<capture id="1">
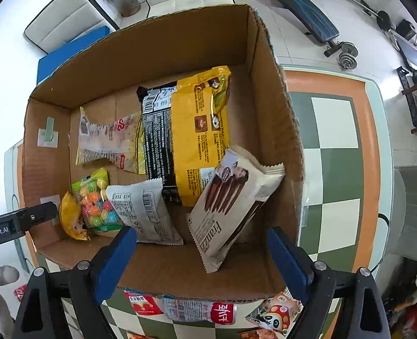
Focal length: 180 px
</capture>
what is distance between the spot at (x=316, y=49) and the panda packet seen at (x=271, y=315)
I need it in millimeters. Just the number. 1352
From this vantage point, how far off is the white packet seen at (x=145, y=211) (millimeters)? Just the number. 177
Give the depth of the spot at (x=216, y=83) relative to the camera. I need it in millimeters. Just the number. 174
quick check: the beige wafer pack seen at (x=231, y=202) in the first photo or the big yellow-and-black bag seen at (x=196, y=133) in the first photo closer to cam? beige wafer pack
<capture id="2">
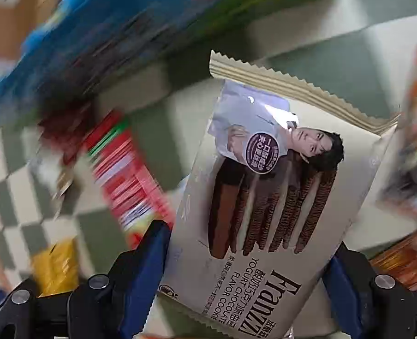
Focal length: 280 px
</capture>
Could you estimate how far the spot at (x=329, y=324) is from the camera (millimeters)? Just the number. 179
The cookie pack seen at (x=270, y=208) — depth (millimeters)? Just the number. 90
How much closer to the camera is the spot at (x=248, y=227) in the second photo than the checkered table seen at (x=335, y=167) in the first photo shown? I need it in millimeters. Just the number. 100
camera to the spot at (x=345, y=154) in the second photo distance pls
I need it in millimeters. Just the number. 82
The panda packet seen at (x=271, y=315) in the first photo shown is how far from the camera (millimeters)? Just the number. 186
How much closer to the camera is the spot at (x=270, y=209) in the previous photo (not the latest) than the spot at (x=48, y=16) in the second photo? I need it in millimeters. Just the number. 91
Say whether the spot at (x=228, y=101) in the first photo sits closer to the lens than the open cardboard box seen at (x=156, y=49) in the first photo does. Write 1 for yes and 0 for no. 0
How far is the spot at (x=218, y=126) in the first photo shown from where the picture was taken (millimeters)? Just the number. 169
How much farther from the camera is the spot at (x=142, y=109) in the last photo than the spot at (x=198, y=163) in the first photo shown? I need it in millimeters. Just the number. 45
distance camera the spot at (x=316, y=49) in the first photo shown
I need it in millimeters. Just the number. 820
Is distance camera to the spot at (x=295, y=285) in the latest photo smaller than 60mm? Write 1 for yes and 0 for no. 0
